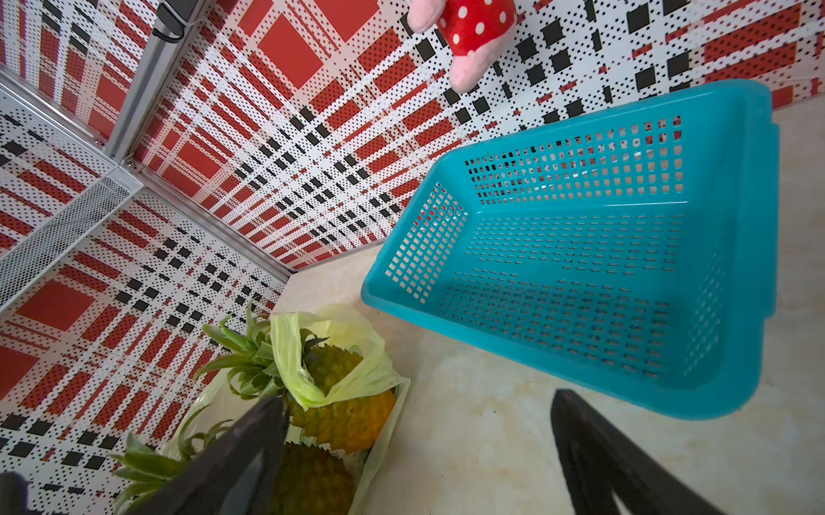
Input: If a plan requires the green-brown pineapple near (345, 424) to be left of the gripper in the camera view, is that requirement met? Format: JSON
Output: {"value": "yes"}
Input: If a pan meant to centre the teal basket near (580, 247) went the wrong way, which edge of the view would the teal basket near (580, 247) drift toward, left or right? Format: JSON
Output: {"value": "right"}
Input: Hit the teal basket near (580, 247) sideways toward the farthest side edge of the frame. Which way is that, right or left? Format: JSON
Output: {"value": "left"}
